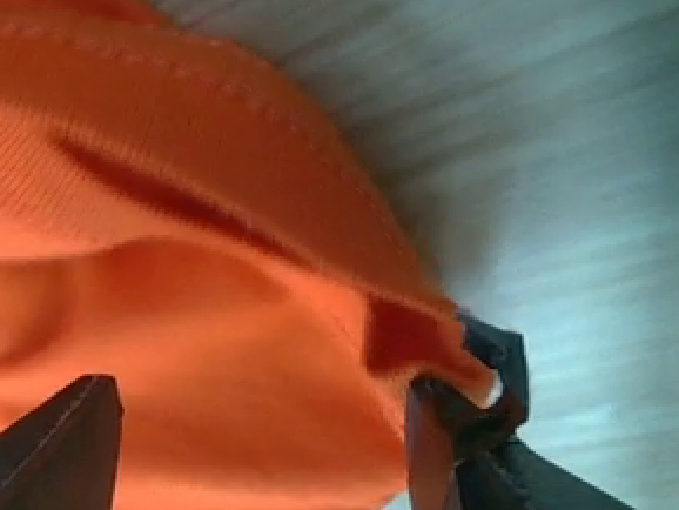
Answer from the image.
Could you estimate how far point [579, 36] is from the camera? Roughly is fine. Reply in plain English. Answer: Point [579, 36] is at a depth of 13 cm.
Depth comparison between point [428, 52] and point [299, 337]: which is farther? Reply in plain English. Answer: Given point [428, 52] and point [299, 337], the farther one from the lens is point [299, 337].
If I drew a straight line from point [252, 339] to point [668, 447], how long would it be? Roughly is fine. Reply in plain English. Answer: Going straight from point [252, 339] to point [668, 447] covers 9 cm.
What is the direct line distance between point [579, 36] and point [278, 353]? Roughly is fine. Reply in plain English. Answer: distance from point [579, 36] to point [278, 353] is roughly 8 cm
How far away does point [278, 353] sit from the point where this was shot? Roughly is fine. Reply in plain English. Answer: The estimated depth of point [278, 353] from the camera is 17 cm.
